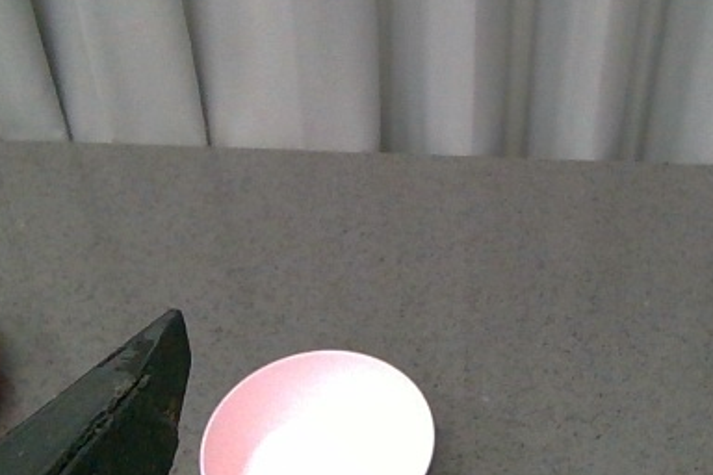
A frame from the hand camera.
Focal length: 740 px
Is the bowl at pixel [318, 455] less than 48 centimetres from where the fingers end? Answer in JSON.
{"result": true}
